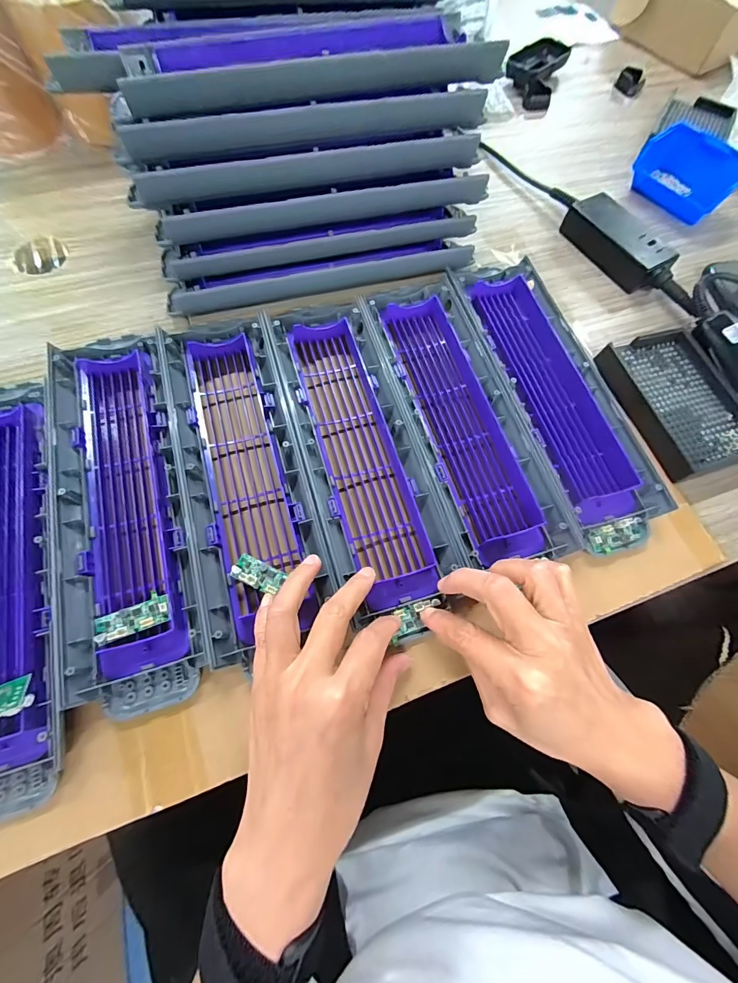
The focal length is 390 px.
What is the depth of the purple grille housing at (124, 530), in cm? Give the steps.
Opposite edges: (114, 340), (137, 717)
True span ≈ 27.6 cm
Apparent span = √((137 − 114)² + (717 − 340)²) = 378 px
Depth = focal length × true span ÷ apparent span = 390 × 27.6 ÷ 378 = 28.5 cm
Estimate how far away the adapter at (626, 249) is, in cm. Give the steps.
Opposite edges: (567, 211), (654, 286)
True span ≈ 12.3 cm
Apparent span = √((654 − 567)² + (286 − 211)²) = 115 px
Depth = focal length × true span ÷ apparent span = 390 × 12.3 ÷ 115 = 41.7 cm
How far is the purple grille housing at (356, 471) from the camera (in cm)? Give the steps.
Opposite edges: (272, 318), (412, 631)
True span ≈ 27.0 cm
Apparent span = √((412 − 272)² + (631 − 318)²) = 343 px
Depth = focal length × true span ÷ apparent span = 390 × 27.0 ÷ 343 = 30.7 cm
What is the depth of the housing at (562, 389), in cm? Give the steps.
Opposite edges: (489, 267), (639, 546)
True span ≈ 27.5 cm
Apparent span = √((639 − 489)² + (546 − 267)²) = 317 px
Depth = focal length × true span ÷ apparent span = 390 × 27.5 ÷ 317 = 33.8 cm
